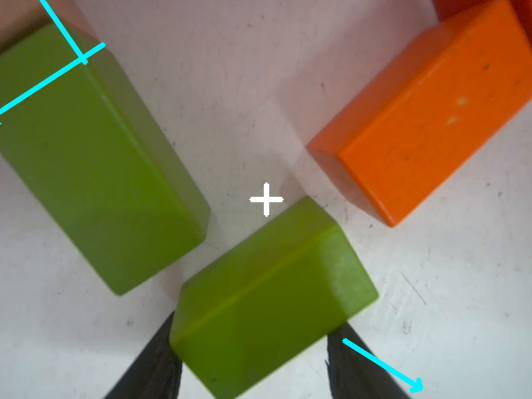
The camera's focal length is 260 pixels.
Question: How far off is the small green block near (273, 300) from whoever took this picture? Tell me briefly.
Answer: 7.9 cm, roughly.

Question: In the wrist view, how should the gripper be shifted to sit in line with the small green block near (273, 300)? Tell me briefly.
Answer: Approximately 0.6 cm to the right and 2.2 cm up.

